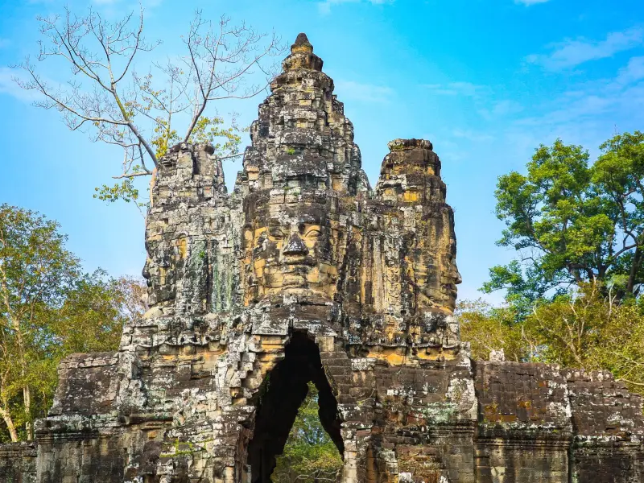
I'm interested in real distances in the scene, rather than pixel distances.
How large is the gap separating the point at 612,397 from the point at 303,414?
1445 centimetres

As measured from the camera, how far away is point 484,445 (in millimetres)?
16953

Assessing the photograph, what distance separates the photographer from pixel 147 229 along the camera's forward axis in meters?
19.3

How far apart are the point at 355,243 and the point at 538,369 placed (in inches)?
149

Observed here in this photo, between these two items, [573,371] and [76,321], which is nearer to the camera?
[573,371]

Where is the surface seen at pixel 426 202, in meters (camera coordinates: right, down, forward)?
(1.88, -0.70, 18.80)

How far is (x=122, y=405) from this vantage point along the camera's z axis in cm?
1708

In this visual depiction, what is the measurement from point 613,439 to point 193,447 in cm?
691

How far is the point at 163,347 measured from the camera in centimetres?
1770

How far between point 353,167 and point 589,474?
6682mm

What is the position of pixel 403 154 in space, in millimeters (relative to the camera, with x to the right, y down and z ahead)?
(1506, -1610, 19241)

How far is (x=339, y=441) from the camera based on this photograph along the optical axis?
64.7 feet

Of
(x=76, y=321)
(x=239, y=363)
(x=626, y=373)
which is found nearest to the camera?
(x=239, y=363)

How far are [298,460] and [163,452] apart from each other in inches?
600

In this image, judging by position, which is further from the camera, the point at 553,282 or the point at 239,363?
the point at 553,282

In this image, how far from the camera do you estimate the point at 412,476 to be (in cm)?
1566

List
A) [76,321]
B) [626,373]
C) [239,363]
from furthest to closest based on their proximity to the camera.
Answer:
[76,321], [626,373], [239,363]

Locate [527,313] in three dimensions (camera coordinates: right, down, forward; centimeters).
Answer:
(595, 208, 3017)

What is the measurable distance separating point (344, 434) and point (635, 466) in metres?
5.13

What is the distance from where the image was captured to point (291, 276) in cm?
1703

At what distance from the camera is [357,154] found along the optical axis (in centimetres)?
1912

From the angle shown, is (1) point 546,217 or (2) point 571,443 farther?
(1) point 546,217

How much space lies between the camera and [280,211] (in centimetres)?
1752
